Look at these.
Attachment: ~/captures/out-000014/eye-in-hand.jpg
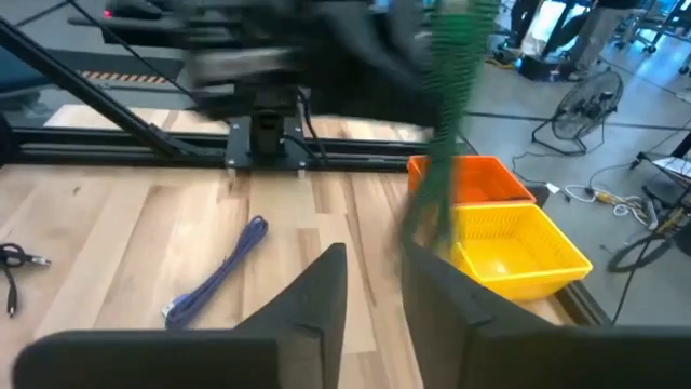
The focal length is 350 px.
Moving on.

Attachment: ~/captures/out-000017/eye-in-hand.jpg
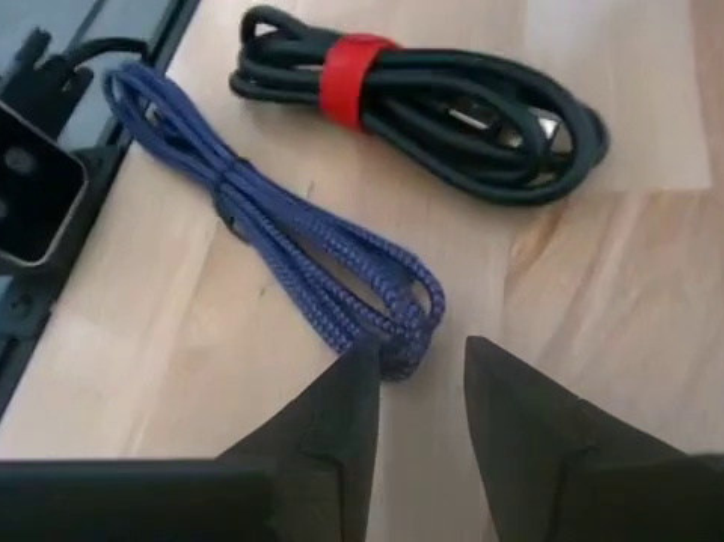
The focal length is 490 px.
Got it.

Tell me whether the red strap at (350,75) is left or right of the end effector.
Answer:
left
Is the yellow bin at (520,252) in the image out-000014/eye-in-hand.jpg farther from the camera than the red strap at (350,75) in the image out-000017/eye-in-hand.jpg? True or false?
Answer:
true
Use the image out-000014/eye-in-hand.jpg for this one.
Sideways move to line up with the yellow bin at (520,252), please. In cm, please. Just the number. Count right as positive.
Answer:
+23.5
